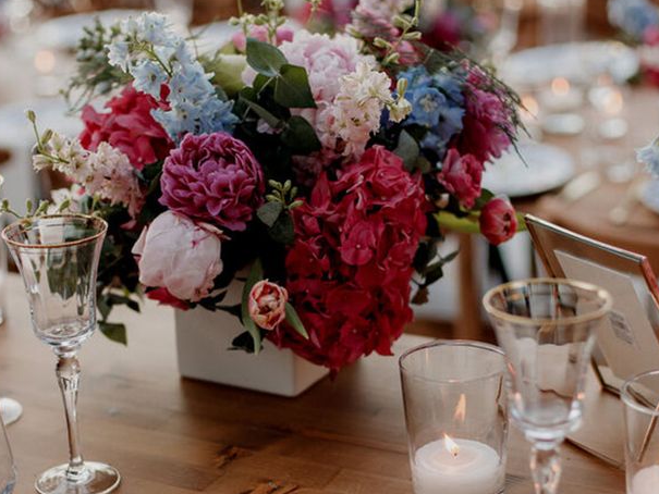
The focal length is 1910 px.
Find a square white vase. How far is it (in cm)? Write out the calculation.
Location: (238, 363)
Endpoints: (175, 333), (310, 384)
Size in the image = sqrt((310 - 175)^2 + (384 - 333)^2) = 144 px
Actual size: about 11.8 cm
Distance = focal length * actual size / size in the image = 1910 * 11.8 / 144 = 156.5 cm
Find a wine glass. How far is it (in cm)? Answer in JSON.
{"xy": [545, 408], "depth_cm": 116.5}
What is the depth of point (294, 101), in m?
1.440
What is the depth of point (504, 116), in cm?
153.1
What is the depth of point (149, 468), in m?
1.425
